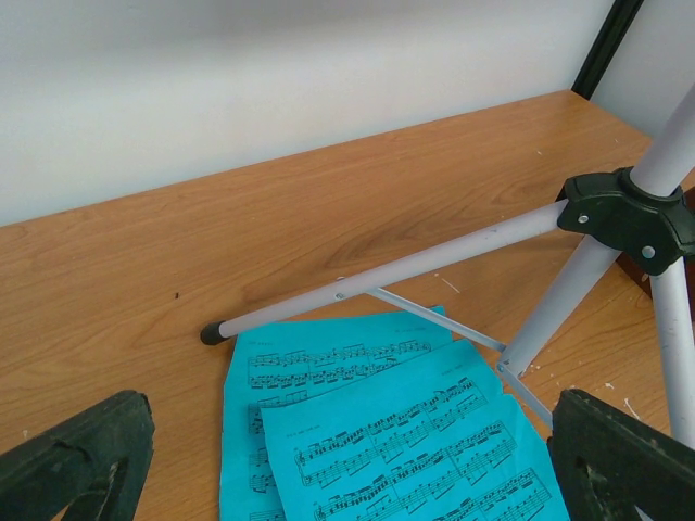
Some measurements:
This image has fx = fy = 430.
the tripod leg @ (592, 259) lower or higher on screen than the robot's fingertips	higher
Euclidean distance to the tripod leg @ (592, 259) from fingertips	18.6 centimeters
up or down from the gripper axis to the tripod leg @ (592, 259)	down
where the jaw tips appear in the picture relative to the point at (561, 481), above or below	above
